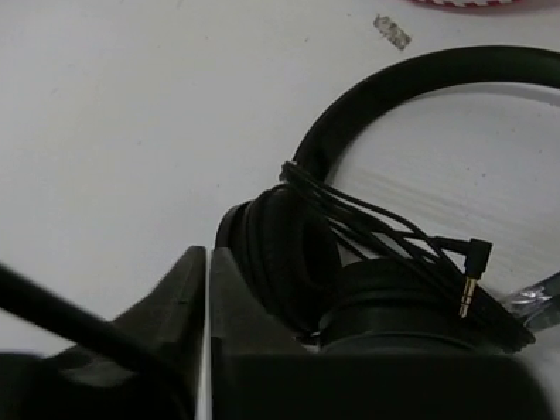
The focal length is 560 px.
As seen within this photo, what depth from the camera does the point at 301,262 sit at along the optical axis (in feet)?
0.773

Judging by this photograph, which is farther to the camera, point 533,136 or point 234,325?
point 533,136

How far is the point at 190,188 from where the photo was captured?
34.8cm

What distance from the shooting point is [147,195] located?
361 mm

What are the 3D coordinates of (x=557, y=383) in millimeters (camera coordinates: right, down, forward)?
(112, 71, 238)

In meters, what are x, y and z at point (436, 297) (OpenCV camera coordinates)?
(0.057, 0.032, 0.210)

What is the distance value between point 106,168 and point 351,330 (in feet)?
0.781

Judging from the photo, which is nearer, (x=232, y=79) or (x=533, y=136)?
(x=533, y=136)

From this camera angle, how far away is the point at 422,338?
0.207 m

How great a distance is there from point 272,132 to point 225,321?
0.254 metres

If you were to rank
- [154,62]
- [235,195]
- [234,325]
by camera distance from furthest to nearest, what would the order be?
1. [154,62]
2. [235,195]
3. [234,325]

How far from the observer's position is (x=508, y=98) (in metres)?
0.286

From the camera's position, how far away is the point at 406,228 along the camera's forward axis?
9.17 inches

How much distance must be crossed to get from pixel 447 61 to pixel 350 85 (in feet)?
0.205

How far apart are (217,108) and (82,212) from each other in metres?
0.120

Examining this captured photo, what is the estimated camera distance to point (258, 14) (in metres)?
0.377

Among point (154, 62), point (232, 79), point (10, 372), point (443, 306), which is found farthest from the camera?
point (154, 62)

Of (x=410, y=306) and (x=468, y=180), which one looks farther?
(x=468, y=180)

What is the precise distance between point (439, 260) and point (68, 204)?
0.274 metres

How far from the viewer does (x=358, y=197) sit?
299 millimetres

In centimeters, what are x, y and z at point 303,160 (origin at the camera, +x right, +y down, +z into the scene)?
(1.2, -2.6, 29.3)

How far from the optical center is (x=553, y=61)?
0.806ft

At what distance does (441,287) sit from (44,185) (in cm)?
31.1
